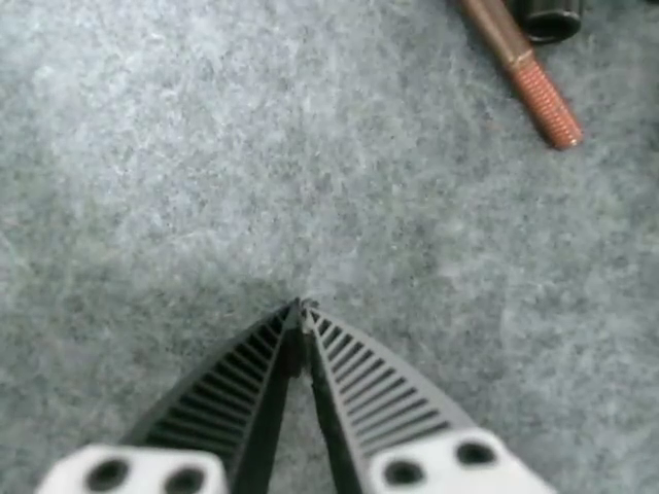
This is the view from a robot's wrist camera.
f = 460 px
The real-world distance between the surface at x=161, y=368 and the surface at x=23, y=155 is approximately 74 millimetres.
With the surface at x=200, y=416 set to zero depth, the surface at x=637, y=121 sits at 51 millimetres.
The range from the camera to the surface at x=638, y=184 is 137 millimetres.
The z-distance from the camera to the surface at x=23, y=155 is 136 millimetres.
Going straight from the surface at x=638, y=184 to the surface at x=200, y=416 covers 135 millimetres.
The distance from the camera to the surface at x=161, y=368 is 132 millimetres.
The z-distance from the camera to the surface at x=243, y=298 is 134 millimetres.
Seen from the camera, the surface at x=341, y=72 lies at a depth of 138 millimetres.
